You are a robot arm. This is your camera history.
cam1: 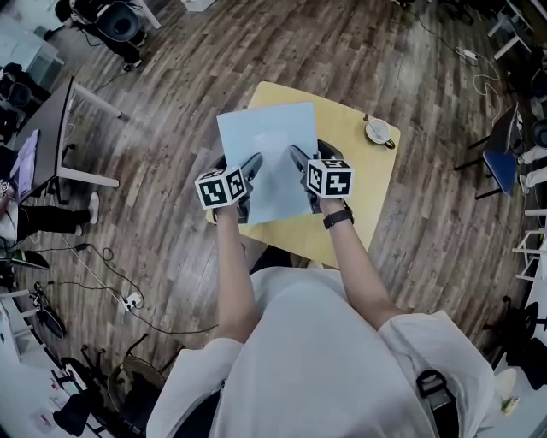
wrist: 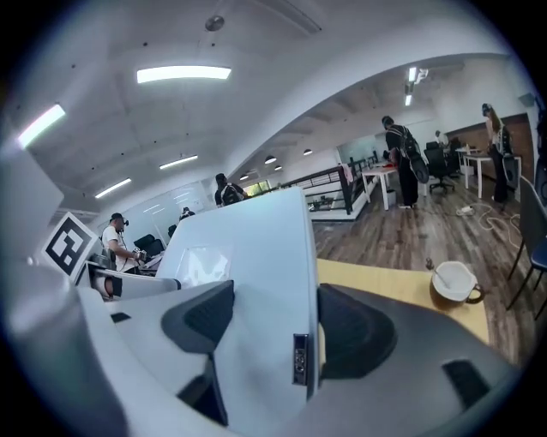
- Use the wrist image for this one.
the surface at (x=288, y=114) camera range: 7 feet
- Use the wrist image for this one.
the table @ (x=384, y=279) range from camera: 1 foot
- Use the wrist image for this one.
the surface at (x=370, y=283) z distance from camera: 1 foot
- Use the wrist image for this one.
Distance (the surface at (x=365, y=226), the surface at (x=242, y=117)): 14 feet
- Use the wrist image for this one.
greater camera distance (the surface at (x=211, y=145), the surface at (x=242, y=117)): the surface at (x=211, y=145)
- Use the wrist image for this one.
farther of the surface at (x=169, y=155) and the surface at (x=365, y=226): the surface at (x=169, y=155)
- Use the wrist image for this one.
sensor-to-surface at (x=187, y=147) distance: 13 feet
